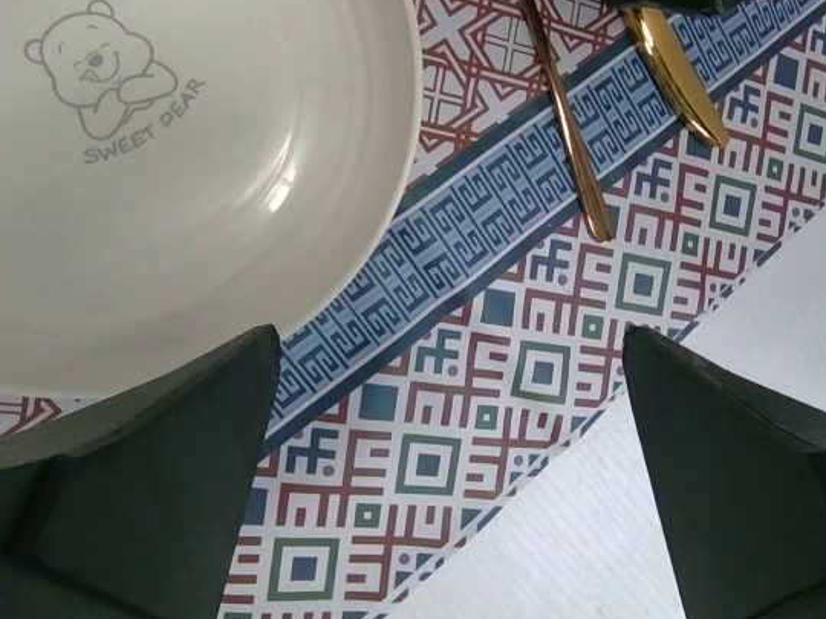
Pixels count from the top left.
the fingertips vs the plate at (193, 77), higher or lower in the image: lower
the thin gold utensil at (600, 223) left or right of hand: right
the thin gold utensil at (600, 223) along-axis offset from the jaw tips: 0.10 m
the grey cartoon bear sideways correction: 0.11 m to the left
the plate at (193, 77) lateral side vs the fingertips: left
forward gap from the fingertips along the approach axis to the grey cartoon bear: 0.09 m
